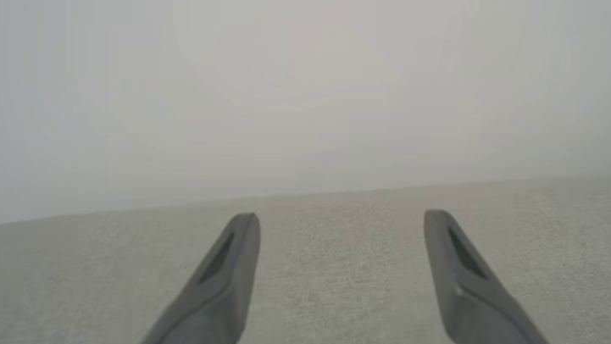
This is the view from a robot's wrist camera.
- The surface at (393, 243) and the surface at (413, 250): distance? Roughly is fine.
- 17 millimeters.
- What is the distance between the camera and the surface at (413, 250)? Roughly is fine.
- 310 millimeters.
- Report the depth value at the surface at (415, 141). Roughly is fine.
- 610 millimeters.
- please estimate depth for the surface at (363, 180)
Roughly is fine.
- 628 millimeters.
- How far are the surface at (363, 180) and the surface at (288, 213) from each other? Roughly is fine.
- 272 millimeters.
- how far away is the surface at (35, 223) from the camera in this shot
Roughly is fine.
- 415 millimeters.
